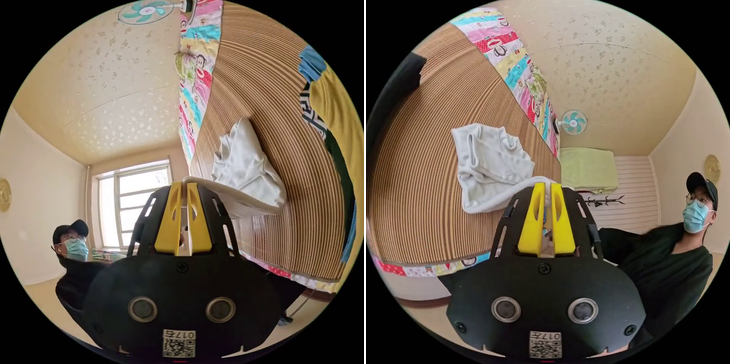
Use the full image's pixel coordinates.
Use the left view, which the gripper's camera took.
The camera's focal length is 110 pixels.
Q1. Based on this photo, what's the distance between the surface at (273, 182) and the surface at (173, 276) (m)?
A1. 0.373m

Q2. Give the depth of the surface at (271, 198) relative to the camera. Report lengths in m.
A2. 0.275m

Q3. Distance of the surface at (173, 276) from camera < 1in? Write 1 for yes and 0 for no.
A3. 0

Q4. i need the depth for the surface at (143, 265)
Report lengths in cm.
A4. 4.5cm

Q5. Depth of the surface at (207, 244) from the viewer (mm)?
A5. 62mm

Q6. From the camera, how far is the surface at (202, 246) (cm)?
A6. 6.1cm

